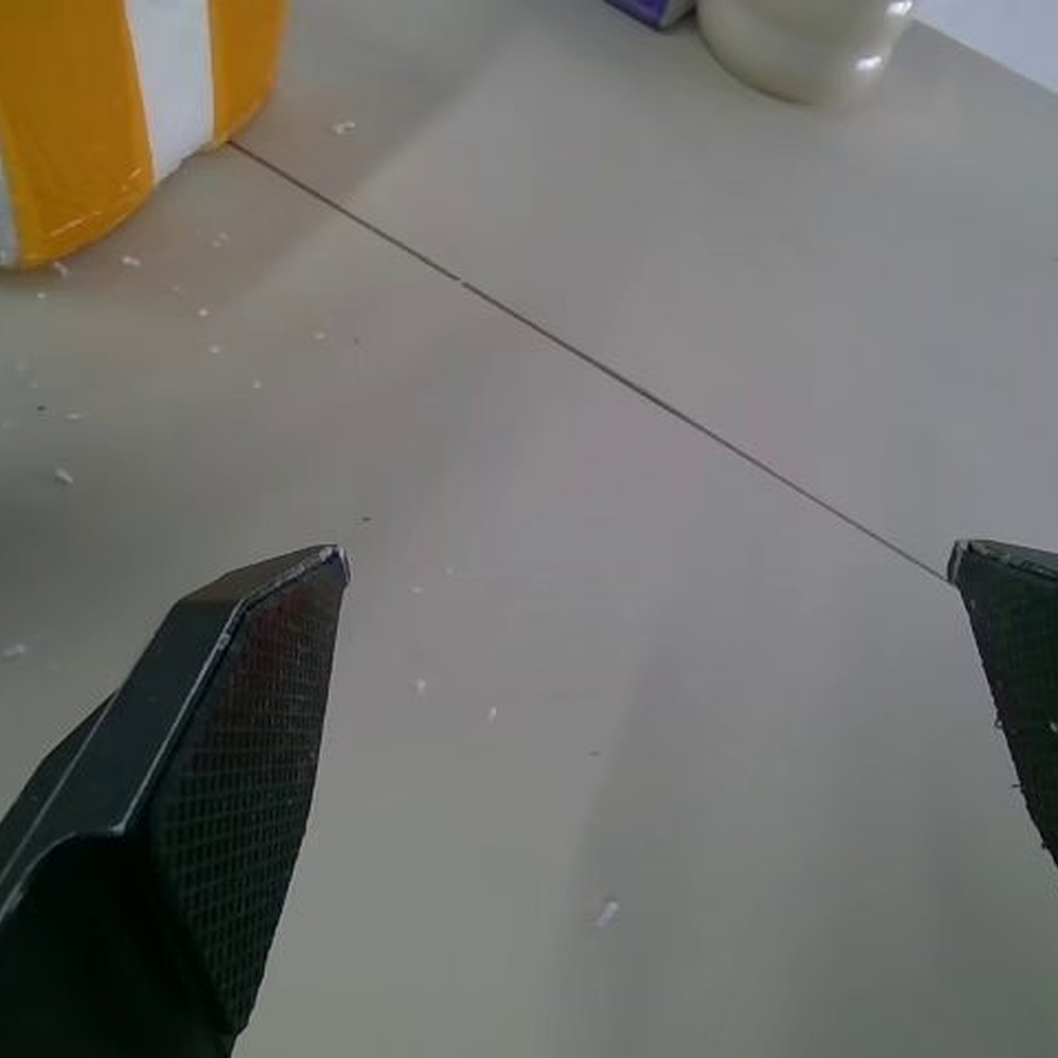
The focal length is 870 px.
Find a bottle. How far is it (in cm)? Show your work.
Pixel: (768, 34)
Endpoints: (713, 51), (889, 51)
Apparent size = 889 - 713 = 176 px
Actual size: about 9.7 cm
Depth = focal length * actual size / apparent size = 870 * 9.7 / 176 = 47.9 cm
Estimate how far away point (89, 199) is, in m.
0.261
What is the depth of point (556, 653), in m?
0.255
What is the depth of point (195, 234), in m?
0.306
